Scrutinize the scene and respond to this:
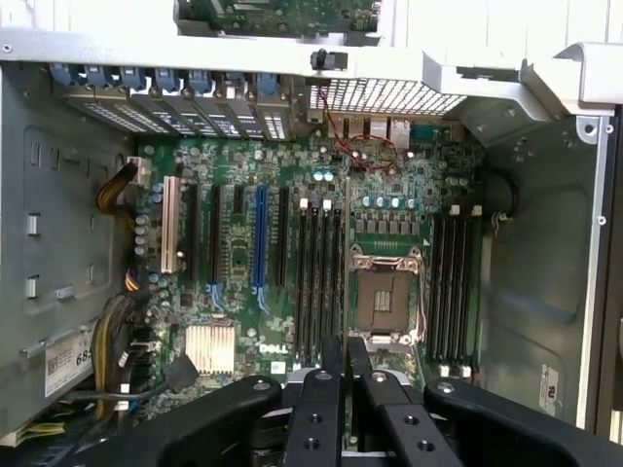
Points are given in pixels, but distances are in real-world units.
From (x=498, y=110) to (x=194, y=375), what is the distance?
33.3 centimetres

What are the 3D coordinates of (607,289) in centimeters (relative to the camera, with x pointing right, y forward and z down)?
(17.6, 22.4, 3.0)

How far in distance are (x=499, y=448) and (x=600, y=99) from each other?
8.35 inches

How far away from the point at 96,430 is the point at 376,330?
25.0 centimetres

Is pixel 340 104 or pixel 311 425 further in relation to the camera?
pixel 340 104

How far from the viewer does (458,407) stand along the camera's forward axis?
0.094 m

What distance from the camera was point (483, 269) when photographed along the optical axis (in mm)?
364

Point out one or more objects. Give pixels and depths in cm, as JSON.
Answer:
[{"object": "processor socket", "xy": [384, 298], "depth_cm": 36.3}]

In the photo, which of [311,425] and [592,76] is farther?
[592,76]

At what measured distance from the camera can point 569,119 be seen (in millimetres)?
225

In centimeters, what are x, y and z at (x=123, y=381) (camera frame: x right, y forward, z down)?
(-16.4, 33.3, 12.6)

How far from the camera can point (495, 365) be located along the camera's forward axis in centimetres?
33.9

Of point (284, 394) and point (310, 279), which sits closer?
point (284, 394)

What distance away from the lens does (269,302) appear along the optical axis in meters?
0.359

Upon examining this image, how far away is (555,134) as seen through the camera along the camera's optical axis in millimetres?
256

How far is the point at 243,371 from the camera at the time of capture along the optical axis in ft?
1.180

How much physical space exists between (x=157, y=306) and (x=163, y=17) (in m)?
0.276

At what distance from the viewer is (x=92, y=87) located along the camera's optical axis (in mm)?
241
